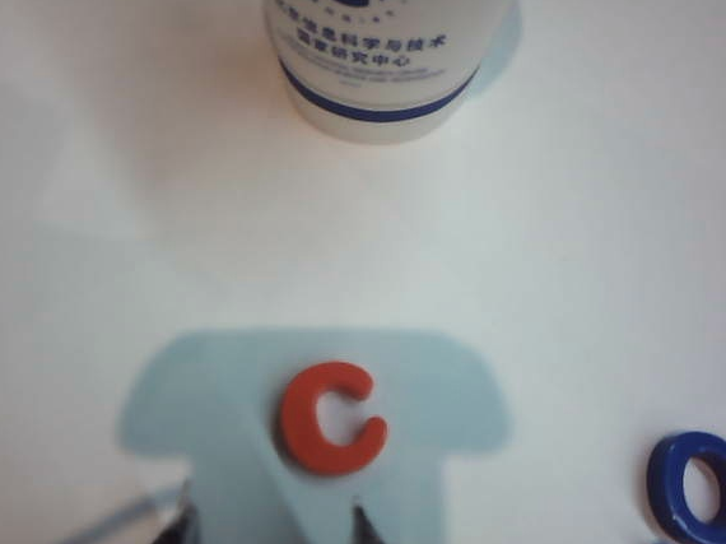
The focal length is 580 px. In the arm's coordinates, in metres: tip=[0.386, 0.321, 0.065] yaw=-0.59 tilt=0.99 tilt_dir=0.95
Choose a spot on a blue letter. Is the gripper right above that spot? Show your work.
Blue letter: at (690, 514)
Where the gripper would land: (277, 524)
Offset right in the picture ≈ 0.083 m
Offset up in the picture ≈ 0.003 m
Picture right, in the arm's axes = (cos(yaw), sin(yaw)) = (cos(-0.59), sin(-0.59)) = (0.831, -0.556)
Picture up, in the arm's axes = (-sin(yaw), cos(yaw)) = (0.556, 0.831)
Move = offset right × picture right + offset up × picture up = 0.083 × (0.831, -0.556) + 0.003 × (0.556, 0.831) = (0.071, -0.044) m
Goal = tip + move = (0.386, 0.321) + (0.071, -0.044) = (0.457, 0.277) m
Length of the move = √(0.071² + (-0.044)²) = 0.084 m
Lined up (within 0.02 m)? 0.084 ≥ 0.02, so no
